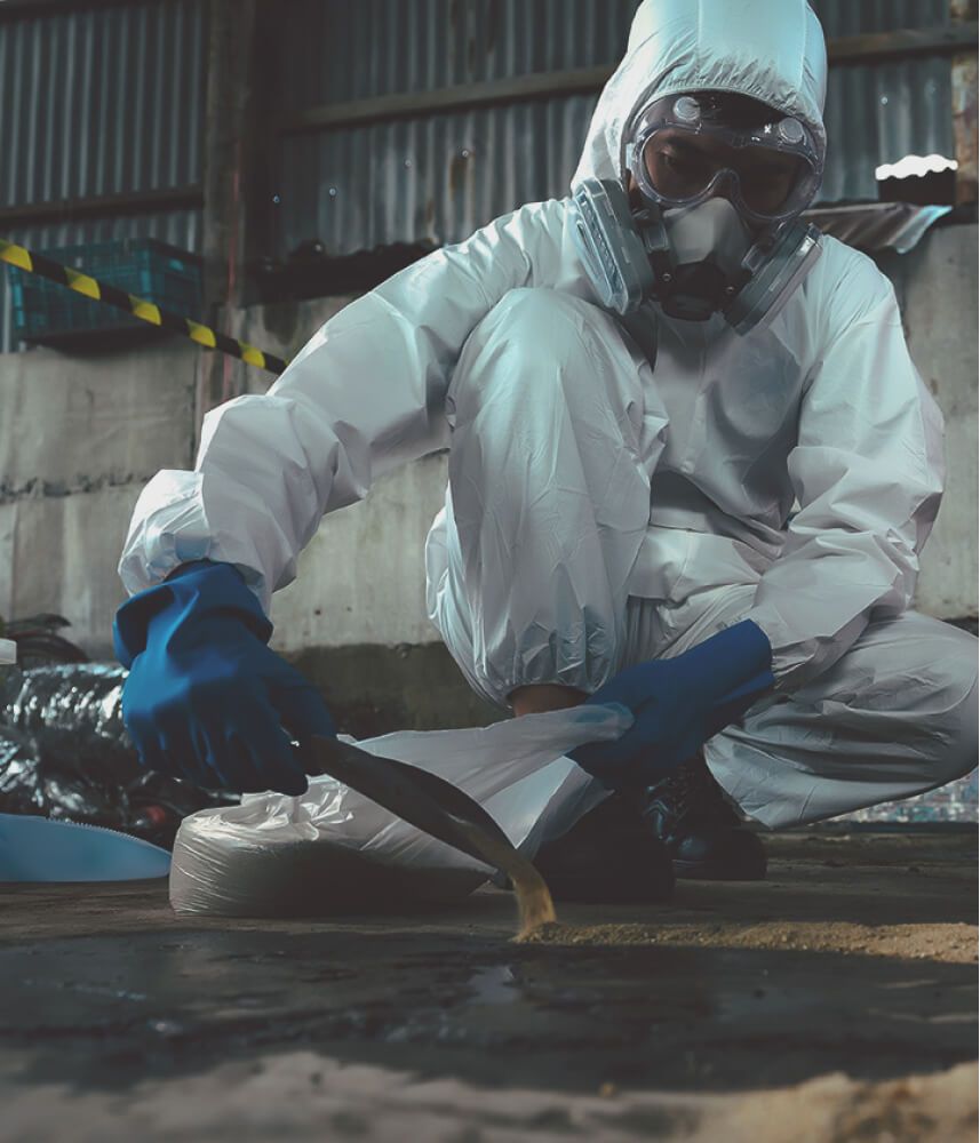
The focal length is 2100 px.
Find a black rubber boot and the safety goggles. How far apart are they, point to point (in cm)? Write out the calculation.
Black rubber boot: at (607, 858), depth ≈ 180.7 cm
Safety goggles: at (723, 159), depth ≈ 197.2 cm
Difference across the image ≈ 64.6 cm
Depth difference = 197.2 - 180.7 = 16.5 cm
Distance = √(difference across the image² + depth difference²) = √(64.6² + 16.5²) = 66.7 cm
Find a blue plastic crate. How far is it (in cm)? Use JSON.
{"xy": [114, 270], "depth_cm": 470.6}
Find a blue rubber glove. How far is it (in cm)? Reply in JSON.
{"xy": [214, 686], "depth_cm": 160.0}
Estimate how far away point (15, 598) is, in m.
4.888
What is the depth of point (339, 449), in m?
1.790
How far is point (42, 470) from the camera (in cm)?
489.1
